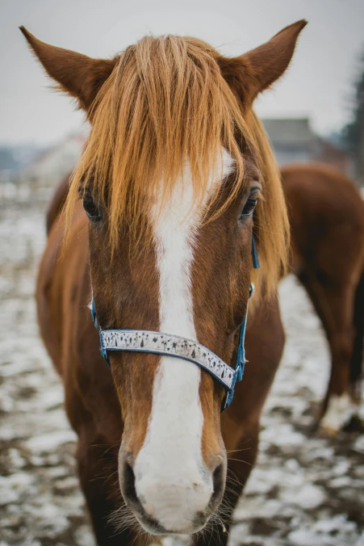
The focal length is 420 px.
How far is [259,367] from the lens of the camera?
177 cm

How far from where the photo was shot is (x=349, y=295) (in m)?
3.77

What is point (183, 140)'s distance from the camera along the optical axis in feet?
3.80

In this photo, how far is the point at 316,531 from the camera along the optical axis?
249 cm

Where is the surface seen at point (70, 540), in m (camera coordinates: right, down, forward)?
(-0.63, 1.50, 2.40)

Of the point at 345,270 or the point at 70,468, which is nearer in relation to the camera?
the point at 70,468

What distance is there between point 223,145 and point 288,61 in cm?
54

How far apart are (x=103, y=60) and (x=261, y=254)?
91 cm

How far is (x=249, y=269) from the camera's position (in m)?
1.29

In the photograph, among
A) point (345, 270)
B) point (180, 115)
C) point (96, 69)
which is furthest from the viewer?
point (345, 270)

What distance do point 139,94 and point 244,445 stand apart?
144 cm

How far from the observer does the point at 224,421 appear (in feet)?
5.40

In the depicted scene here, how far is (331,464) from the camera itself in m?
3.11

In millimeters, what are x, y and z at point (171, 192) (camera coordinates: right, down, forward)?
(-27, -209, 1087)

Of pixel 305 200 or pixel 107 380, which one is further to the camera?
pixel 305 200

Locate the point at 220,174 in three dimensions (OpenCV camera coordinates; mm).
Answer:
(106, -269, 1144)

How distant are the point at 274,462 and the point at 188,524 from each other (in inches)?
96.3

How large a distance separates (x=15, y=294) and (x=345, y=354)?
535cm

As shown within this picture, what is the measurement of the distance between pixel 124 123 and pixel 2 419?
3176 millimetres

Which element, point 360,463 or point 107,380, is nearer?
point 107,380

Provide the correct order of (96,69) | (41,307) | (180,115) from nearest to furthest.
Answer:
(180,115), (96,69), (41,307)

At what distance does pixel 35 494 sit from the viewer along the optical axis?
275 centimetres

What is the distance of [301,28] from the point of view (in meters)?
1.55
